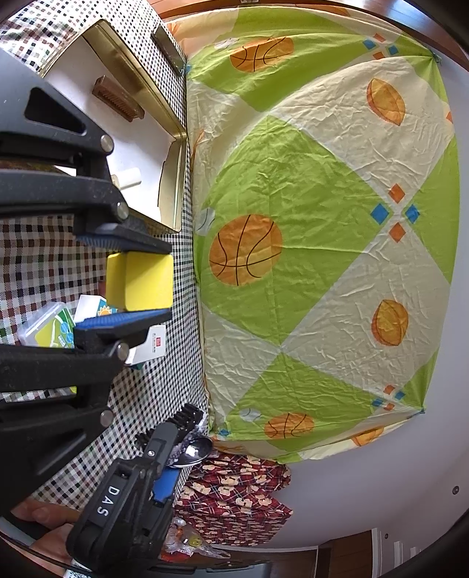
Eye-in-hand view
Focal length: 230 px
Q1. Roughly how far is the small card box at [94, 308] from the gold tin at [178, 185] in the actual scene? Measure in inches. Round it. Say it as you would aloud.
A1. Ten inches.

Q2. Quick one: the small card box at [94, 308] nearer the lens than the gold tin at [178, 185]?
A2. Yes.

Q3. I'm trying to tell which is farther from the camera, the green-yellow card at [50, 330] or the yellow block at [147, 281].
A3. The green-yellow card.

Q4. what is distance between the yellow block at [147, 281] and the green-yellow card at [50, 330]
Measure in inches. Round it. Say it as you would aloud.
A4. Four inches.

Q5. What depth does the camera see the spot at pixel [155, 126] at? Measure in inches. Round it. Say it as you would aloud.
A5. Eleven inches.

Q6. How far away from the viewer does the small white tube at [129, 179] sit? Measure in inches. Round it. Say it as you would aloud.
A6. Eight inches.

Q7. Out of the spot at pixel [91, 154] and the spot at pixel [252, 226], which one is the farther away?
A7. The spot at pixel [252, 226].

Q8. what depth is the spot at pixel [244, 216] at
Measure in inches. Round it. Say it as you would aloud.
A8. Eighteen inches.

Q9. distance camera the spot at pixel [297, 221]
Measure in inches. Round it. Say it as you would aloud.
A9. Seventeen inches.

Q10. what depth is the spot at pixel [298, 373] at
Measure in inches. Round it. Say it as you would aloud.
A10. Twenty-one inches.

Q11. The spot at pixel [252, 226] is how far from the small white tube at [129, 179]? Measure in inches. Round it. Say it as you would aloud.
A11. Twelve inches.

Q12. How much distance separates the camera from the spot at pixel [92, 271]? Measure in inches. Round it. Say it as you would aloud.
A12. Eight inches.

